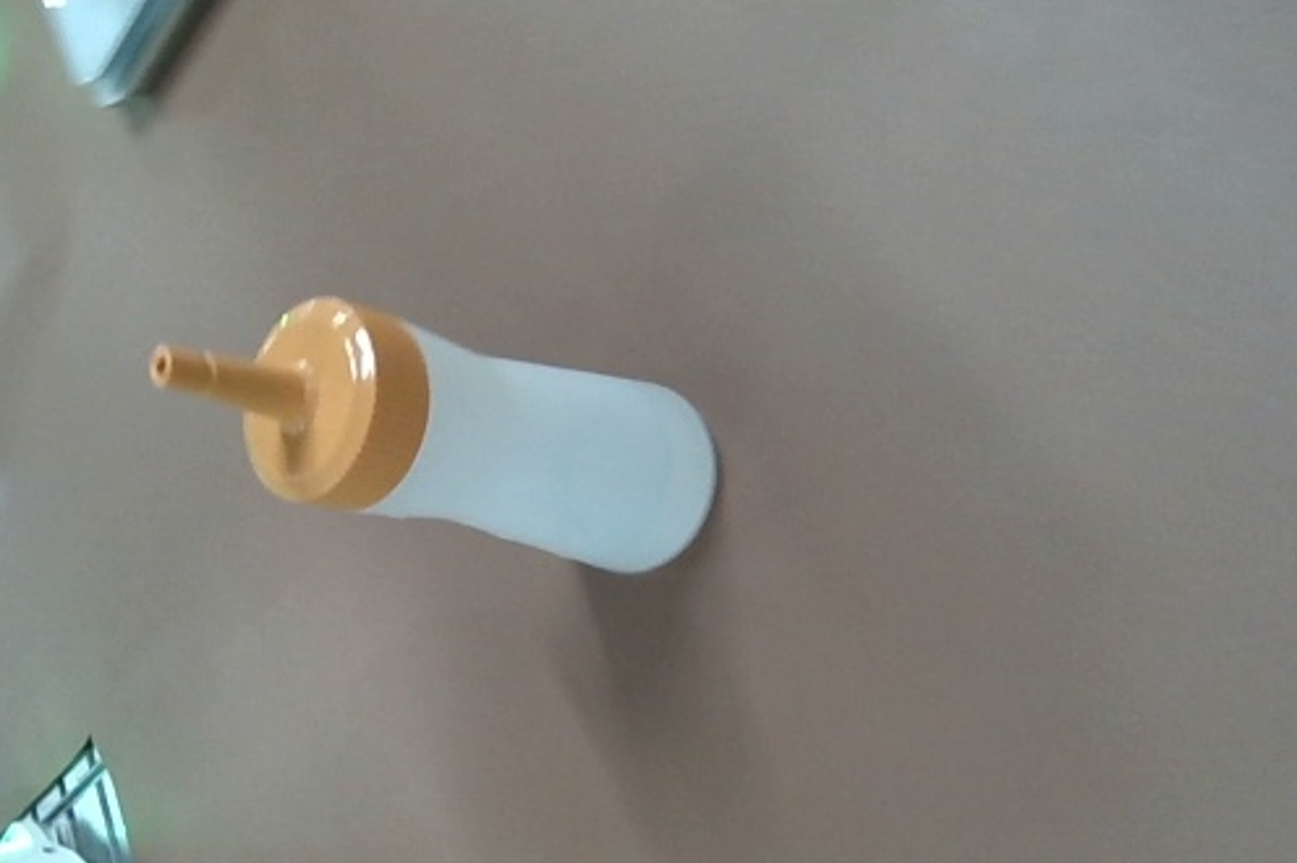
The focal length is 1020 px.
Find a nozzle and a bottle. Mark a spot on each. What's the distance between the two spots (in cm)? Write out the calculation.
Nozzle: at (247, 383), depth ≈ 24.3 cm
Bottle: at (372, 414), depth ≈ 24.2 cm
Offset across the image ≈ 3.1 cm
Depth offset = 24.3 - 24.2 = 0.1 cm
Distance = √(offset across the image² + depth offset²) = √(3.1² + 0.1²) = 3.1 cm
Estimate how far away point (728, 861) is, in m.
0.341
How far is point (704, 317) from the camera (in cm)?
36.7
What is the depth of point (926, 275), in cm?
31.8
